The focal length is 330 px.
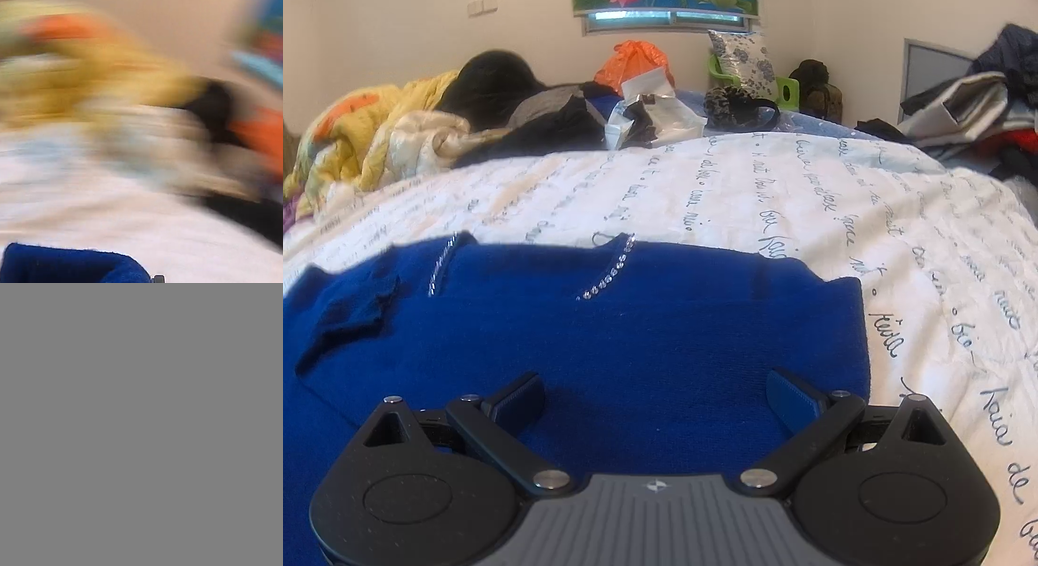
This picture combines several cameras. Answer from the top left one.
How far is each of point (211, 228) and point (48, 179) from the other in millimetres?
296

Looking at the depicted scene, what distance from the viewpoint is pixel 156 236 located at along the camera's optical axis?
1.519 ft

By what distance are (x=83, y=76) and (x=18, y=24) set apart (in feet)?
0.673

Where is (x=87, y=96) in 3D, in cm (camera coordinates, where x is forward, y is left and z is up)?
(72.2, 11.9, 10.1)

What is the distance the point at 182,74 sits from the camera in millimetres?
914

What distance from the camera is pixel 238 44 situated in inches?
81.05

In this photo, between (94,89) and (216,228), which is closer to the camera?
(216,228)

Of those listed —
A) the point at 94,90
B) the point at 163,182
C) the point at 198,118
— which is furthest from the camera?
the point at 198,118

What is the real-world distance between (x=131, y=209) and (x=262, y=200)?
1.145 feet

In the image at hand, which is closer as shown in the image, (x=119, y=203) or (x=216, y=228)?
(x=119, y=203)

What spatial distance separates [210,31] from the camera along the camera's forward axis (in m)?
2.017

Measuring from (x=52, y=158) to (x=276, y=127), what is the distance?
1180 mm

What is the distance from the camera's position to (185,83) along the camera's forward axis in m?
0.884

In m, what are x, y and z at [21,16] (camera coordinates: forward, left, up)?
(0.718, 0.282, 0.310)

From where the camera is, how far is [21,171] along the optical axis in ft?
1.523

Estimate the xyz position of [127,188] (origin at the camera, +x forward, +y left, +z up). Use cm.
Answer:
(54.2, 2.4, -7.8)

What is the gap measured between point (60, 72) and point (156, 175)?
0.303 m

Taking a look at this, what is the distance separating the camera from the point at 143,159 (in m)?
0.660

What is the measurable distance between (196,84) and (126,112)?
275 mm

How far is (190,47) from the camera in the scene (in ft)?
6.685

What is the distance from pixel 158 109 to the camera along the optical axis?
69.3 cm

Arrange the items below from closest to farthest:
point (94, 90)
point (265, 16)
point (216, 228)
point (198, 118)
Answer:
point (216, 228) → point (94, 90) → point (198, 118) → point (265, 16)

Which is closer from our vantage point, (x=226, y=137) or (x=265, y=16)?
(x=226, y=137)
